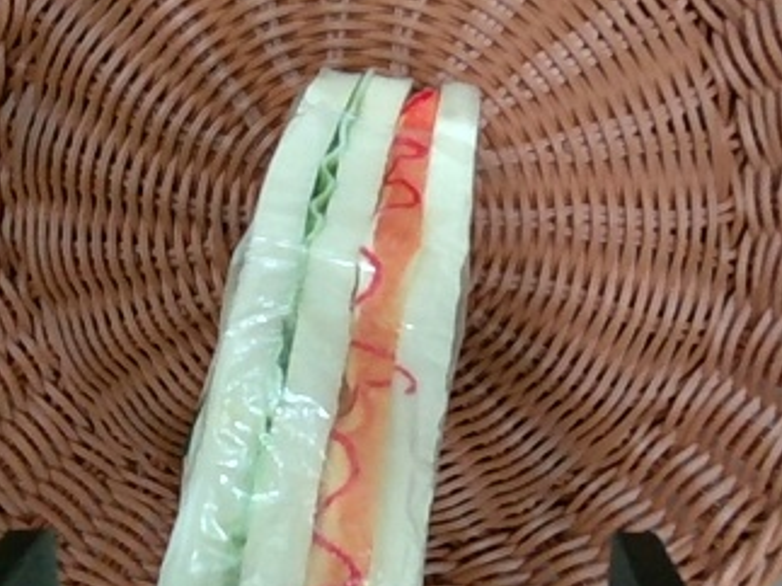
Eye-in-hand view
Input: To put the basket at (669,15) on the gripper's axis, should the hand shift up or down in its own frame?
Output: Up
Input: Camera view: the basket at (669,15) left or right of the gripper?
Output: Right
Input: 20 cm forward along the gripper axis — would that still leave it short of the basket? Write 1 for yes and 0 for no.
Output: 0
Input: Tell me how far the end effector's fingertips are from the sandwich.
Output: 4.2 cm
